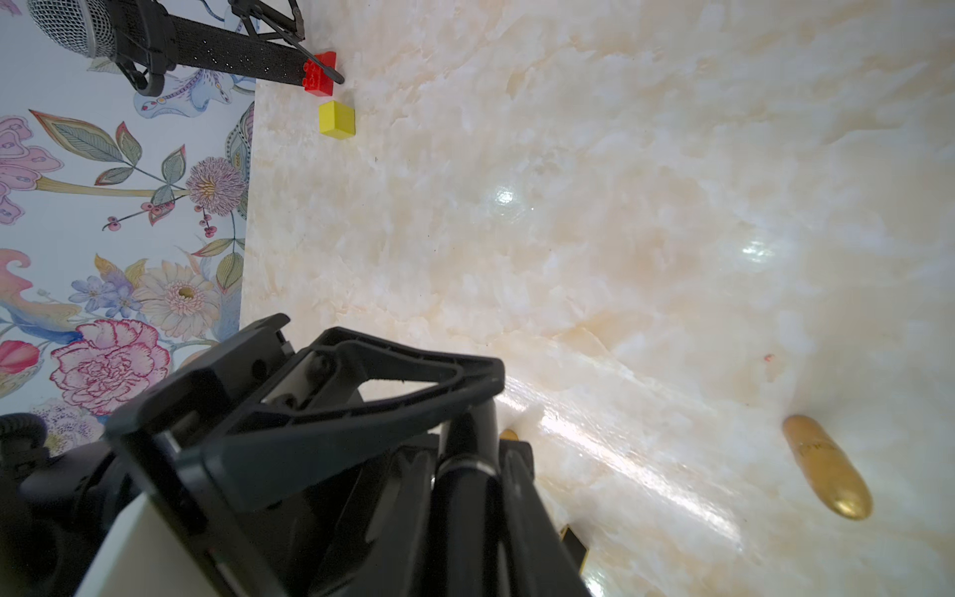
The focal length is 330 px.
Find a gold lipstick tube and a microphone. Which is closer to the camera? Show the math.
Gold lipstick tube: pixel (826, 468), depth ~ 15.1 cm
Microphone: pixel (73, 25), depth ~ 26.2 cm
Comparison: 15.1 < 26.2
Answer: gold lipstick tube
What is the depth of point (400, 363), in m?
0.13
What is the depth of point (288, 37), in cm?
38.7
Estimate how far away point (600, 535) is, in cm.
26.3
